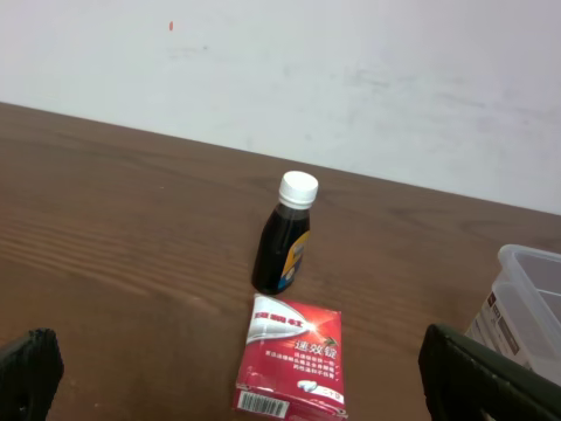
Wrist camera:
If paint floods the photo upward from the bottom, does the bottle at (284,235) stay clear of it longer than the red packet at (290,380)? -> Yes
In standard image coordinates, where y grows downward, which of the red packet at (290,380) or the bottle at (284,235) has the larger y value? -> The red packet
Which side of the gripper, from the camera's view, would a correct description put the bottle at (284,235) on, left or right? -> Right
